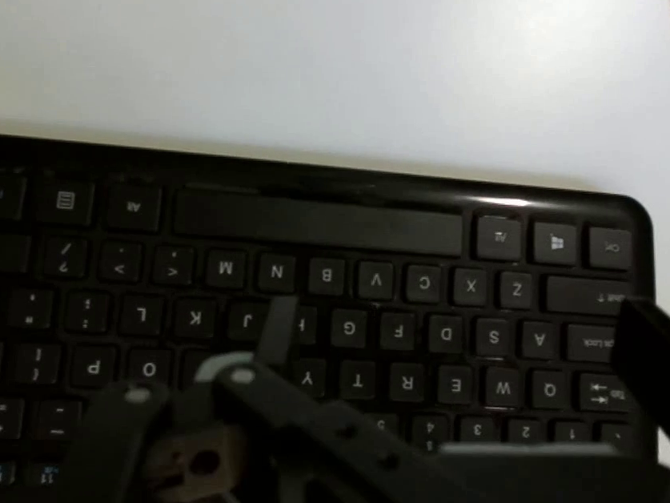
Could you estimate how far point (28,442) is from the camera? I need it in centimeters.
about 20 cm

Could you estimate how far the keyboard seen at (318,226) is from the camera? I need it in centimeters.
about 22 cm

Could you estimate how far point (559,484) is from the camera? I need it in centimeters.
about 9 cm

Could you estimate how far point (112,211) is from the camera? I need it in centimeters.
about 22 cm

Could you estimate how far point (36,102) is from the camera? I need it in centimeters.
about 23 cm

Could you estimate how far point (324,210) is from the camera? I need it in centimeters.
about 23 cm

